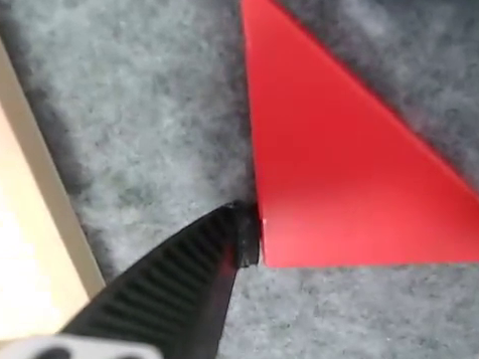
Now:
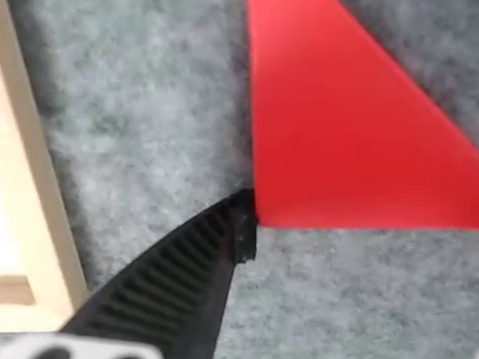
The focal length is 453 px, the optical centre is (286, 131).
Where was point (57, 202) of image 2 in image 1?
[94, 269]
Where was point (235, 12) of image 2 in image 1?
[239, 86]
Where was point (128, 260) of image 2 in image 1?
hidden
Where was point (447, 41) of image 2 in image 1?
[447, 92]
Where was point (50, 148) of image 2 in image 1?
[82, 223]
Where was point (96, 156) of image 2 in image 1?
[124, 226]
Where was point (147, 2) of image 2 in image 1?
[155, 86]
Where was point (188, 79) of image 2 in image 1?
[202, 149]
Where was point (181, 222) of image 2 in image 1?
hidden
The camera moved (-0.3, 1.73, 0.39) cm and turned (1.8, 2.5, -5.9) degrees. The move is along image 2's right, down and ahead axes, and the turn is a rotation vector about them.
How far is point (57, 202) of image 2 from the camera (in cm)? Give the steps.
Match in image 1: (94, 269)
Lens distortion: small
With the camera's turn undone = (94, 269) rotated by (-1.8, -2.5, 5.9) degrees = (54, 265)
Disparity in y = 265 − 202 = 63 px
Pixels from centre = 265 − 131 = 134 px
Depth = (focal length × move down − pixels from centre × move ahead) ÷ disparity = (453 × 1.73 − 134 × 0.39) ÷ 63 = (783.69 − 52.26) ÷ 63 = 731.43 ÷ 63 = 11.6 cm
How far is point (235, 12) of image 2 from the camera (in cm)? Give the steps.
Match in image 1: (239, 86)
Lens distortion: small
With the camera's turn undone = (239, 86) rotated by (-1.8, -2.5, 5.9) degrees = (223, 94)
Disparity in y = 94 − 12 = 82 px
Pixels from centre = 94 − 131 = -37 px
Depth = (focal length × move down − pixels from centre × move ahead) ÷ disparity = (453 × 1.73 − (-37) × 0.39) ÷ 82 = (783.69 − (-14.43)) ÷ 82 = 798.12 ÷ 82 = 9.7 cm
